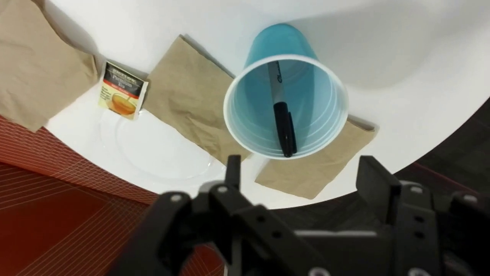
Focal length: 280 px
Prompt: I need the width of the tea packet. Report lengths in cm. Round it.
Response: 5 cm

Prompt: If I drew a straight line from the tea packet near (x=122, y=89) to the marker near (x=283, y=122), how long would it be? Report lengths in cm. Round it.
Response: 20 cm

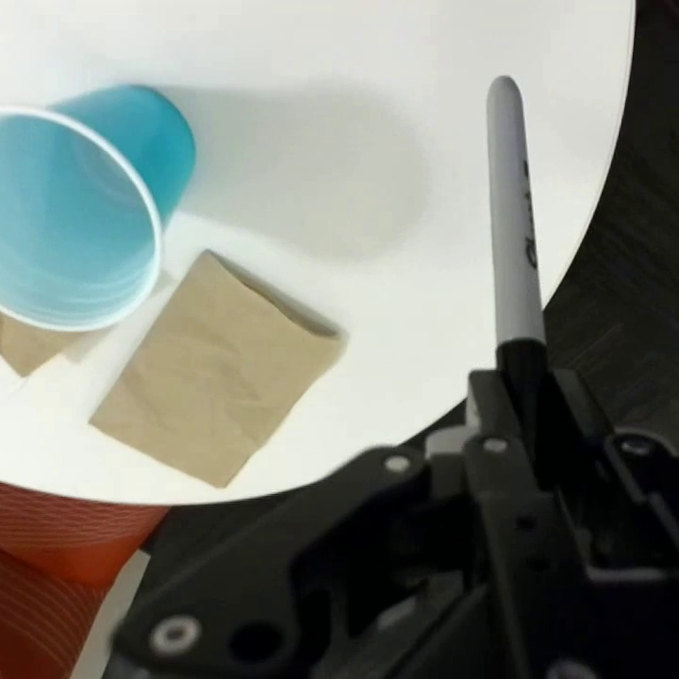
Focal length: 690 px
Prompt: I need the width of the brown napkin. Report lengths in cm. Round it.
Response: 11 cm

Prompt: If I drew a straight line from the brown napkin near (x=217, y=372) to the marker pen near (x=514, y=212), how long would it be? Report lengths in cm. Round it.
Response: 31 cm

